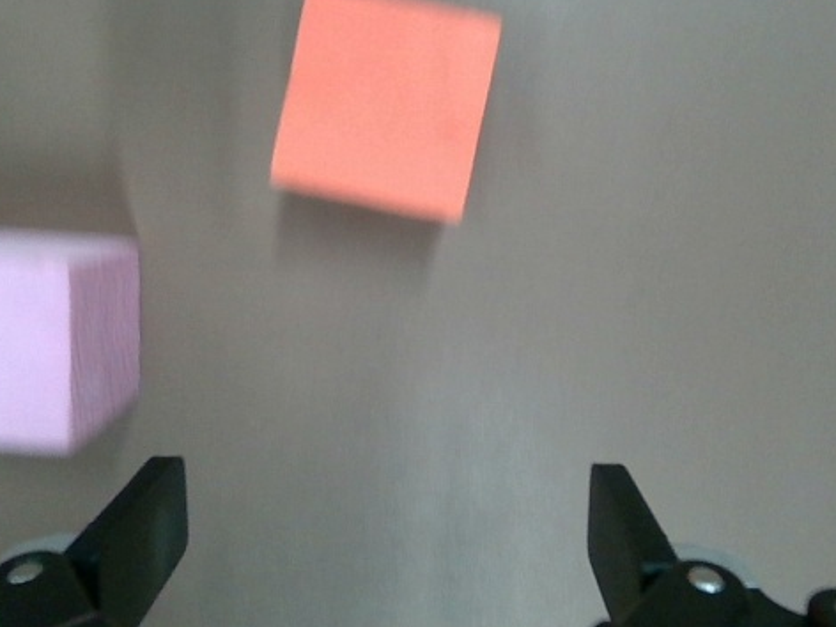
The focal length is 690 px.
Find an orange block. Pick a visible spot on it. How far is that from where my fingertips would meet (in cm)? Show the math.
Where the fingertips would meet: pixel (389, 499), depth ≈ 16.4 cm
Orange block: pixel (387, 96), depth ≈ 20.6 cm
Ahead = object depth - fingertip depth = 20.6 - 16.4 = 4.2 cm
Right of the fingertips ≈ -0.3 cm
Down from the fingertips ≈ -10.5 cm
Distance = √(ahead² + right² + down²) = √(4.2² + (-0.3)² + (-10.5)²) = 11.3 cm
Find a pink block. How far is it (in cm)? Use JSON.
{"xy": [2, 339], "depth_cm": 21.0}
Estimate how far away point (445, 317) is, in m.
0.276
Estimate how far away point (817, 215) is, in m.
0.277
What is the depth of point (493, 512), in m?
0.286
